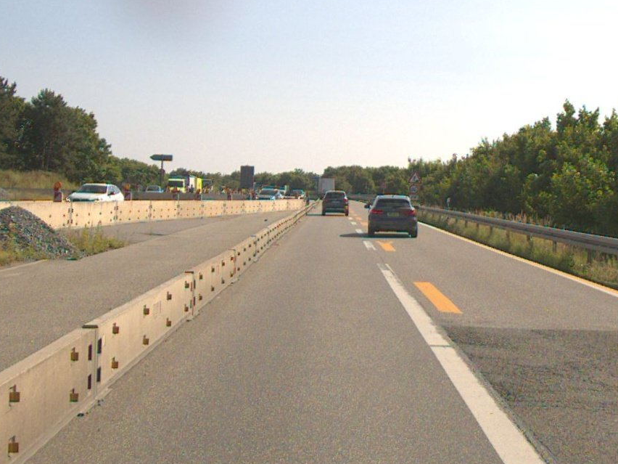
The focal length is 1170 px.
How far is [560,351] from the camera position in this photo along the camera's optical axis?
11.6 meters

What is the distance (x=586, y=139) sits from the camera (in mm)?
53347

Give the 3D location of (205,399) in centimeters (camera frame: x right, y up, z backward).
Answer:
(-76, -117, -876)

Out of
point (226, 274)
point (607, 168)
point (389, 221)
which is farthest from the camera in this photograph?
point (607, 168)

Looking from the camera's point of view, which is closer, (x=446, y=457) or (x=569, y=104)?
(x=446, y=457)

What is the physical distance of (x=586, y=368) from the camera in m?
10.7

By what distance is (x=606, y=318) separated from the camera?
50.3 feet

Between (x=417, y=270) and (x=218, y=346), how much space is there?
1261 centimetres

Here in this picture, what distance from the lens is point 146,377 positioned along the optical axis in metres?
9.60

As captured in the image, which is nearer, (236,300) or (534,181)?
(236,300)

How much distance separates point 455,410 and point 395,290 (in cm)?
1033

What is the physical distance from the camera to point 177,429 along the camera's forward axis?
7.53 metres

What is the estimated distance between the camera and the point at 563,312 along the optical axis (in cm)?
1581

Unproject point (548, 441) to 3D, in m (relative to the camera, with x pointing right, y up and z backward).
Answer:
(1.47, -1.22, -7.17)

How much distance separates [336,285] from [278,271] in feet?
10.6

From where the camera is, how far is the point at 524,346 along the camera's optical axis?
12.0 metres

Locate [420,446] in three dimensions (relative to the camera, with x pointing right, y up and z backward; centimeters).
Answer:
(67, -123, -707)

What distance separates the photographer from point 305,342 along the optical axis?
12.0 meters

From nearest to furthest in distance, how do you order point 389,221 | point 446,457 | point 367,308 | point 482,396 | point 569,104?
point 446,457 < point 482,396 < point 367,308 < point 389,221 < point 569,104

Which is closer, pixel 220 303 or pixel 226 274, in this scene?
pixel 220 303

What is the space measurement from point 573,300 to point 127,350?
9689mm

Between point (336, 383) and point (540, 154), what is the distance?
46111mm

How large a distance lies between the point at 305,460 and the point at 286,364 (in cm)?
374
